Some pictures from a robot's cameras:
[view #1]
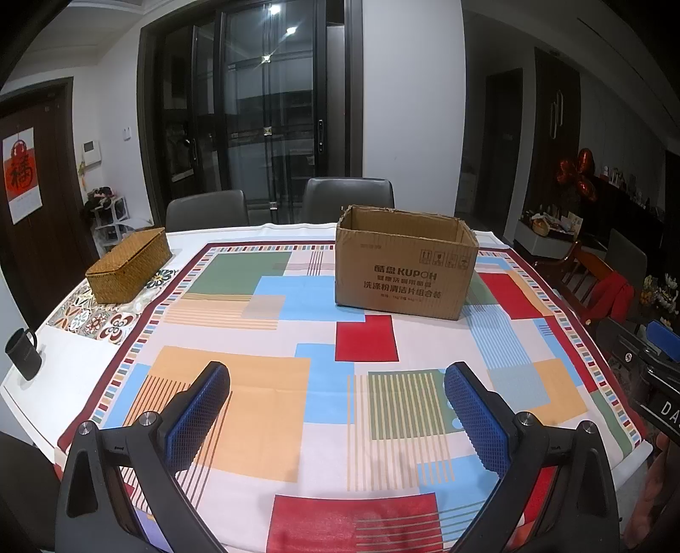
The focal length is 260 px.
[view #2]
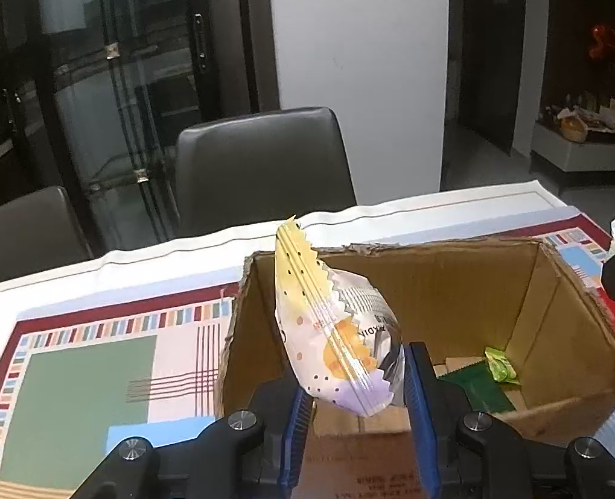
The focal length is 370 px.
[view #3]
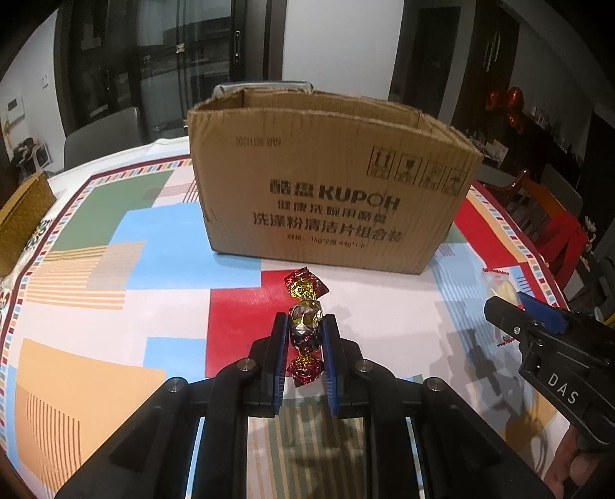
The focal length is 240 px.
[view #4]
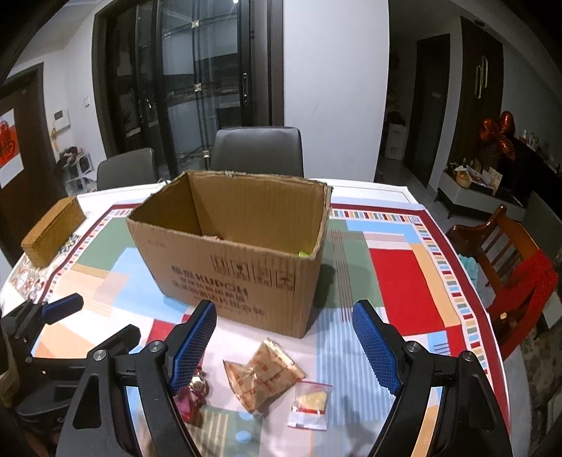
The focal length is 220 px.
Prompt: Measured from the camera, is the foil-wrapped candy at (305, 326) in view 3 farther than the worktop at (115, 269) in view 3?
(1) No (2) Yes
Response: (1)

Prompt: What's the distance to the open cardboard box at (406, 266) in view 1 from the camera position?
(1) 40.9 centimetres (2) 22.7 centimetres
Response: (1)

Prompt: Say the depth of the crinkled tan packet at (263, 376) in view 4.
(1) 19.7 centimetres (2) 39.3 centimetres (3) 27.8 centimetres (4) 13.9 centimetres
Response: (1)

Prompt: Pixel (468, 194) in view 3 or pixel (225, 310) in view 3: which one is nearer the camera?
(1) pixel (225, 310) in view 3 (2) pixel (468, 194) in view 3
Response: (1)

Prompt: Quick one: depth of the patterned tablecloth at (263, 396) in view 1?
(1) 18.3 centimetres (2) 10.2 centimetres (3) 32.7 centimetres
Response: (3)

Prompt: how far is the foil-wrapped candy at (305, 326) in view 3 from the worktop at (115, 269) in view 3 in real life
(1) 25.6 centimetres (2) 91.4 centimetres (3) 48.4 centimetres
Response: (1)

